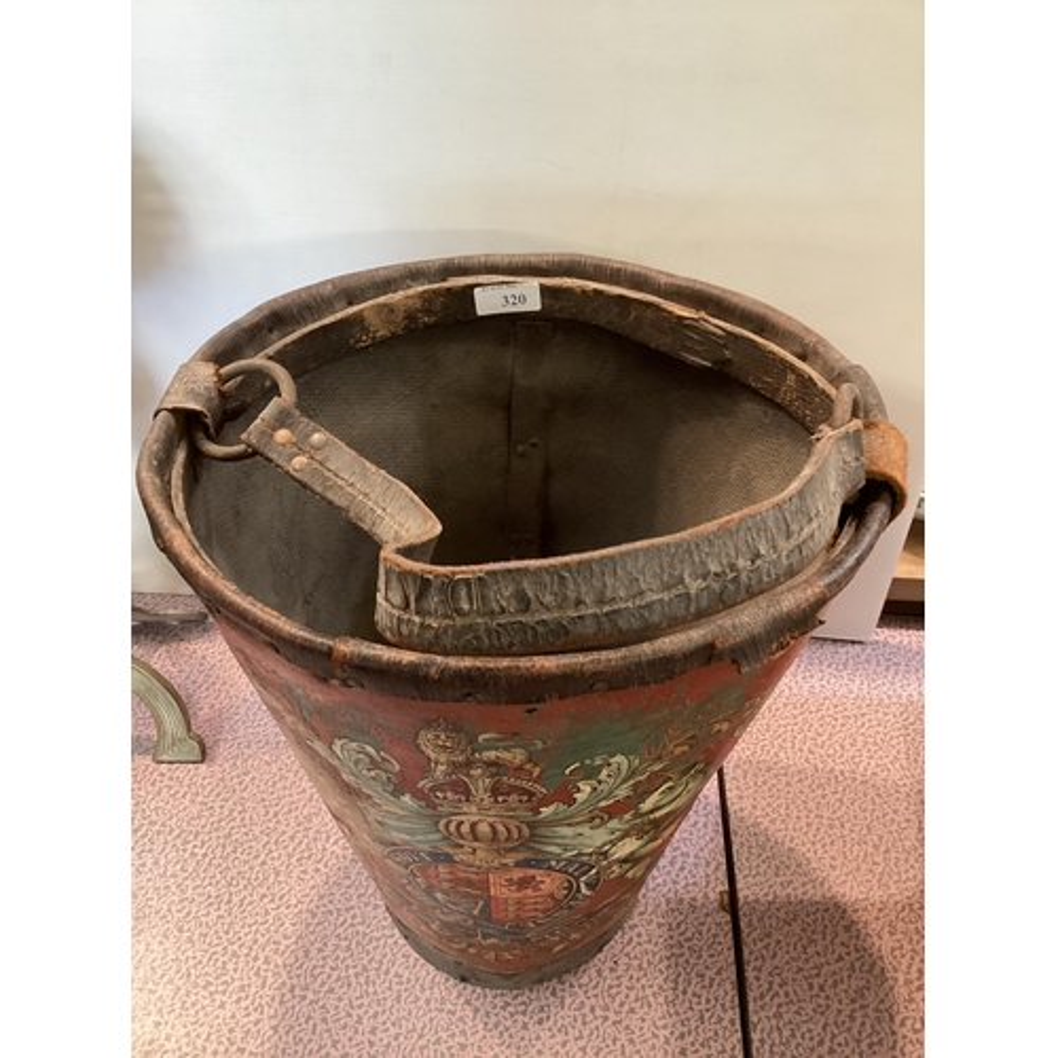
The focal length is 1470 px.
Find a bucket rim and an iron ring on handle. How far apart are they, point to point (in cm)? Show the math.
Bucket rim: at (561, 667), depth: about 47.6 cm
Iron ring on handle: at (229, 377), depth: about 60.2 cm
Offset across the image: about 17.1 cm
Depth offset = 60.2 - 47.6 = 12.6 cm
Distance = sqrt(offset across the image^2 + depth offset^2) = sqrt(17.1^2 + 12.6^2) = 21.2 cm
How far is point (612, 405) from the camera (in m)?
0.71
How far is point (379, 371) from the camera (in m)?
0.68
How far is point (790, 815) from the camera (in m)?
0.79
